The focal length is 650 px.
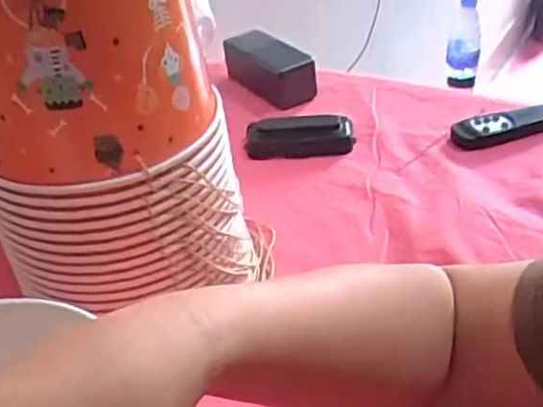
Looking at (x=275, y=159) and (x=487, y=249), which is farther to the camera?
(x=275, y=159)

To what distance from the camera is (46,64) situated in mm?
324

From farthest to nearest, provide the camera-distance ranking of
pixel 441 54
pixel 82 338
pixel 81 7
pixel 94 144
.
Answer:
1. pixel 441 54
2. pixel 94 144
3. pixel 81 7
4. pixel 82 338

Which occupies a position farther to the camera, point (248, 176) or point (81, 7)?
point (248, 176)

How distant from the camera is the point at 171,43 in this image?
0.361 metres

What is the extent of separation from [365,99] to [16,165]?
47.1 cm

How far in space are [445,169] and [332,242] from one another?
14.6 centimetres

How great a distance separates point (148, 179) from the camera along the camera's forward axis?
366 mm

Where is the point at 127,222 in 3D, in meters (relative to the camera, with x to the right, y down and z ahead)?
(-0.084, 0.011, 0.377)

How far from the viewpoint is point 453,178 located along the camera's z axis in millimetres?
596

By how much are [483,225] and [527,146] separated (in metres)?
0.154

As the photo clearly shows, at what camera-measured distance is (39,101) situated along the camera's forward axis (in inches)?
13.14

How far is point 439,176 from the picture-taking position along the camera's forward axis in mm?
604

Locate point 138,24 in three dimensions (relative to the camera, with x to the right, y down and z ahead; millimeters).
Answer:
(-70, -94, 340)

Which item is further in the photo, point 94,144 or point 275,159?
point 275,159

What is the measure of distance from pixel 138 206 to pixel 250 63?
0.441 metres

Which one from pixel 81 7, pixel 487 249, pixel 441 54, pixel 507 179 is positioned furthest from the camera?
pixel 441 54

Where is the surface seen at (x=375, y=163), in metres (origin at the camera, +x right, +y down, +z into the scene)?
(0.103, -0.040, 0.645)

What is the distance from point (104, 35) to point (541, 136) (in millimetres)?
478

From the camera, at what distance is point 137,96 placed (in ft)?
1.142

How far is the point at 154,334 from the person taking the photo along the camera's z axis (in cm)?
22.6

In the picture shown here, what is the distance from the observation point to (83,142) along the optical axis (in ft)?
1.133

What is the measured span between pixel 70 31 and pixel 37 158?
0.073 m
